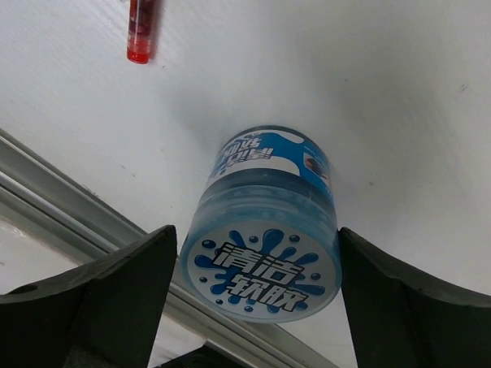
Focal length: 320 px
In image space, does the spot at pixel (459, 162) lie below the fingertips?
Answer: No.
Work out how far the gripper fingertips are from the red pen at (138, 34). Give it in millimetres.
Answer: Estimated at 100 millimetres.
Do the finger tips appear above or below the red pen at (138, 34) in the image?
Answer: In the image, the finger tips are below the red pen at (138, 34).
